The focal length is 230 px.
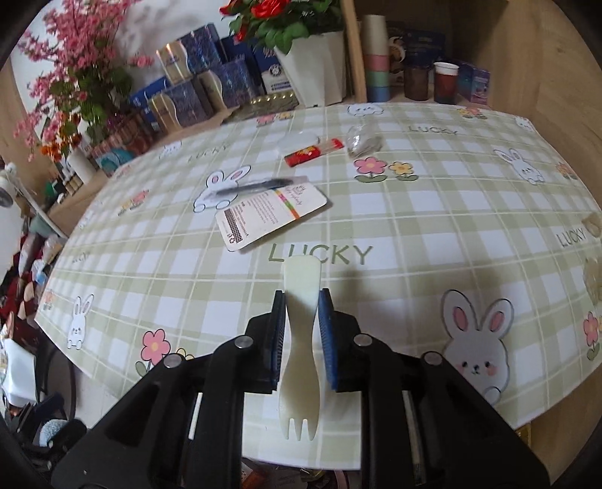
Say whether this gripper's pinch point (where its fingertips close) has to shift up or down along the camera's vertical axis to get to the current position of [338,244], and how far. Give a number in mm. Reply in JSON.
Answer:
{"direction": "up", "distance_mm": 33}

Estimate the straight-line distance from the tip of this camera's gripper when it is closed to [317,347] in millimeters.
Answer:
50

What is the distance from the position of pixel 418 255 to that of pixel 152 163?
23.00 inches

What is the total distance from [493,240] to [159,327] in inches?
13.58

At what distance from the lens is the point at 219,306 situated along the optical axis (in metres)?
0.193

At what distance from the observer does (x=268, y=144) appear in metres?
0.362

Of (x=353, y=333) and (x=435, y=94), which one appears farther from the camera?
(x=435, y=94)

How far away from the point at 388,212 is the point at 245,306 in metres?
0.163

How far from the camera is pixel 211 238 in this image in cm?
24.8

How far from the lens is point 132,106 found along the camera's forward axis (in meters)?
0.672

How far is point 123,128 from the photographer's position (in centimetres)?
53.9

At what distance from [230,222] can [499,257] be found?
27.5cm

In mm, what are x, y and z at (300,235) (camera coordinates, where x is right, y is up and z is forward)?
(-1, 5, 225)

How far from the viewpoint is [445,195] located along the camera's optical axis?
22.0cm

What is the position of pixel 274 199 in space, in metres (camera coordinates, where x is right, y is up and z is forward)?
(-0.029, 0.044, 0.244)

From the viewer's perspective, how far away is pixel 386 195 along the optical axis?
23.7 cm

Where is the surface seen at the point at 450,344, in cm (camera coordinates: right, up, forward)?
(11.0, -7.7, 13.2)

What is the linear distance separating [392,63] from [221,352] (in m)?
0.768

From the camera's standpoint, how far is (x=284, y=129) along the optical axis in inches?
15.24

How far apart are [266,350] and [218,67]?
2.607 ft

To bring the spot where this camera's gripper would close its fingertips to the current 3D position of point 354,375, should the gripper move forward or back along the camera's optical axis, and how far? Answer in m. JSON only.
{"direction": "back", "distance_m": 0.063}

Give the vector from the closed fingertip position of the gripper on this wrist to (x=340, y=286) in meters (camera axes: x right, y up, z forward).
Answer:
(0.030, 0.000, 0.055)

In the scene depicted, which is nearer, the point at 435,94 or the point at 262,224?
the point at 262,224

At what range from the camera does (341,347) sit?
7.7 cm

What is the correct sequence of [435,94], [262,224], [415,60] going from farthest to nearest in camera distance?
[415,60] > [435,94] > [262,224]

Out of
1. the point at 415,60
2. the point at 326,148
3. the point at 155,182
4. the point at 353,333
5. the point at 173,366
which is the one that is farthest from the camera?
the point at 415,60

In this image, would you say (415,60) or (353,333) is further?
(415,60)
